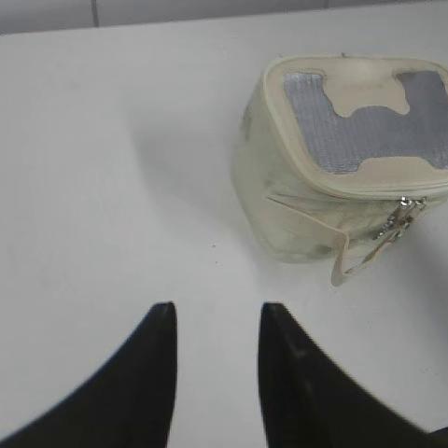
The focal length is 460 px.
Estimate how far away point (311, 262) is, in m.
0.469
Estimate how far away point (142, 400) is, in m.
0.075
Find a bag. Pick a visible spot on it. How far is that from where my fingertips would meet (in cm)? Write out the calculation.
Where the fingertips would meet: pixel (218, 344), depth ~ 12.0 cm
Bag: pixel (283, 206), depth ~ 40.5 cm
Ahead = object depth - fingertip depth = 40.5 - 12.0 = 28.5 cm
Right of the fingertips ~ 6.4 cm
Down from the fingertips ~ -3.7 cm
Distance = sqrt(ahead**2 + right**2 + down**2) = sqrt(28.5**2 + 6.4**2 + (-3.7)**2) = 29.4 cm
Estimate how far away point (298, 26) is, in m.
0.679
